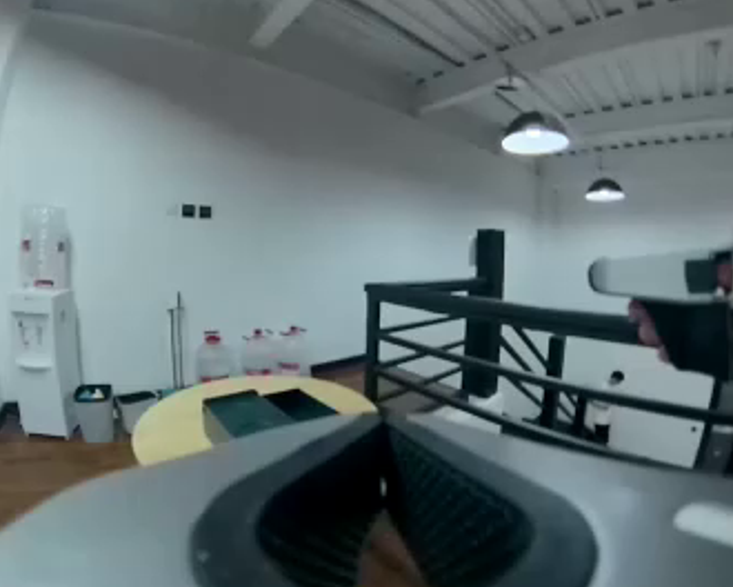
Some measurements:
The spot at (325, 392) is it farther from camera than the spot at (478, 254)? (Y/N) N
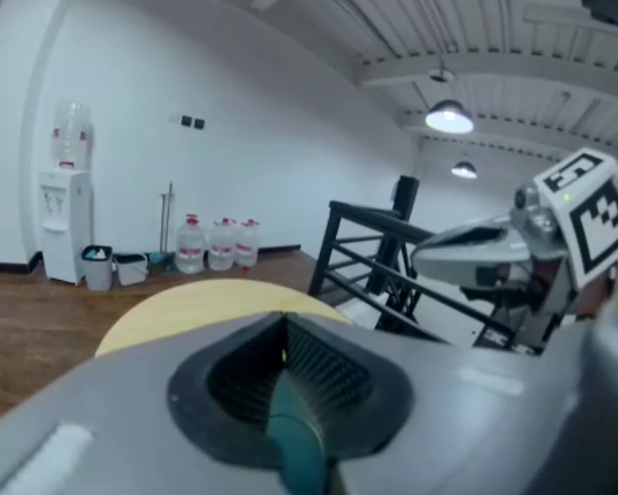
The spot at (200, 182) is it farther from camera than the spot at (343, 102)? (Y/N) N
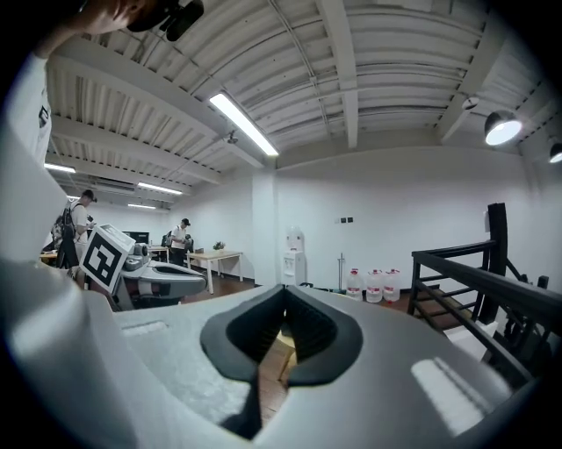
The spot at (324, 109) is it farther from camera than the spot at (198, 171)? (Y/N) N
